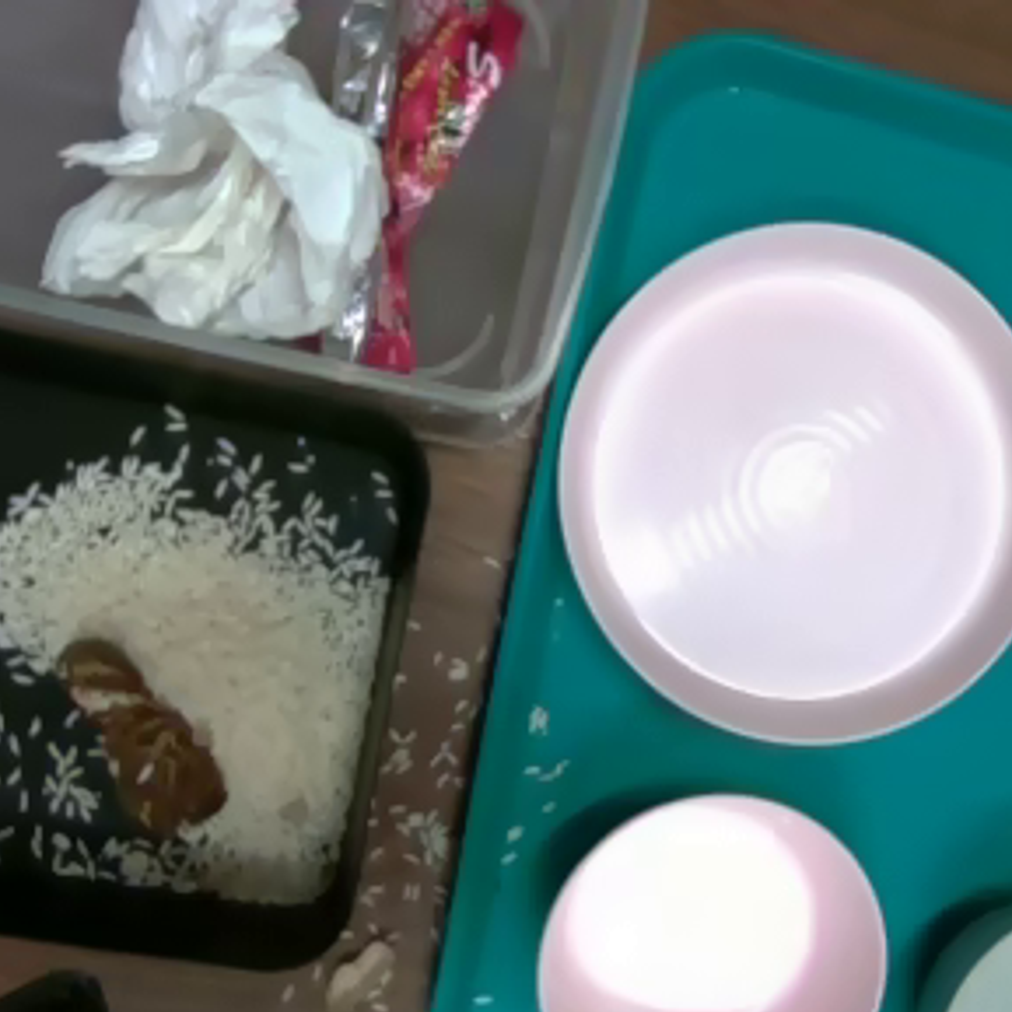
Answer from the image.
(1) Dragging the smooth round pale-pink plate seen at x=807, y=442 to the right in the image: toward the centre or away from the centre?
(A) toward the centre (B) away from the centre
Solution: (B)
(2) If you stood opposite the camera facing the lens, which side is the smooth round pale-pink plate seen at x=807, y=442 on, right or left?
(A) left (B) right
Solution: (A)
